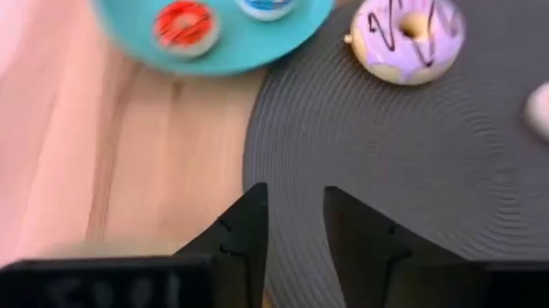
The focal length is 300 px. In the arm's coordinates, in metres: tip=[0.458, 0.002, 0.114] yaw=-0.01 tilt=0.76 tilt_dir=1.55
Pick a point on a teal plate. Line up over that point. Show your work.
Teal plate: at (255, 41)
Going straight down, the gripper lands at: (288, 233)
Error right in the image ~ -0.025 m
Error up in the image ~ 0.153 m
Image right, in the arm's axes = (cos(yaw), sin(yaw)) = (cos(-0.01), sin(-0.01)) = (1.000, -0.010)
Image up, in the arm's axes = (-sin(yaw), cos(yaw)) = (0.010, 1.000)
Move = error right * image right + error up * image up = -0.025 * (1.000, -0.010) + 0.153 * (0.010, 1.000) = (-0.023, 0.153) m
Target = tip + move = (0.458, 0.002) + (-0.023, 0.153) = (0.435, 0.155) m
Distance to move = sqrt((-0.023)**2 + 0.153**2) = 0.155 m
Lined up already (within 0.02 m)? 0.155 >= 0.02, so no
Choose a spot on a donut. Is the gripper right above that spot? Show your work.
Donut: at (405, 37)
Going straight down, the gripper lands at: (288, 233)
Error right in the image ~ 0.092 m
Error up in the image ~ 0.139 m
Image right, in the arm's axes = (cos(yaw), sin(yaw)) = (cos(-0.01), sin(-0.01)) = (1.000, -0.010)
Image up, in the arm's axes = (-sin(yaw), cos(yaw)) = (0.010, 1.000)
Move = error right * image right + error up * image up = 0.092 * (1.000, -0.010) + 0.139 * (0.010, 1.000) = (0.093, 0.138) m
Target = tip + move = (0.458, 0.002) + (0.093, 0.138) = (0.551, 0.140) m
Distance to move = sqrt(0.093**2 + 0.138**2) = 0.166 m
Lined up (within 0.02 m)? 0.166 >= 0.02, so no
